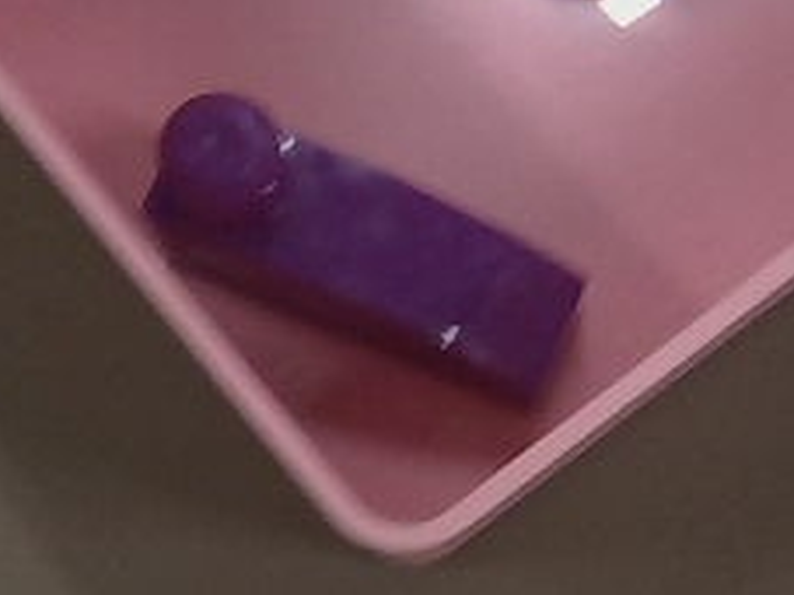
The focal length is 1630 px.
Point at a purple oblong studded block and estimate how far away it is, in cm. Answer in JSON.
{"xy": [295, 222], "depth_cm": 35.1}
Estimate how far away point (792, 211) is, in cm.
38.5
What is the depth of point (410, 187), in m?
0.35
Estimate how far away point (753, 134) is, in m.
0.39
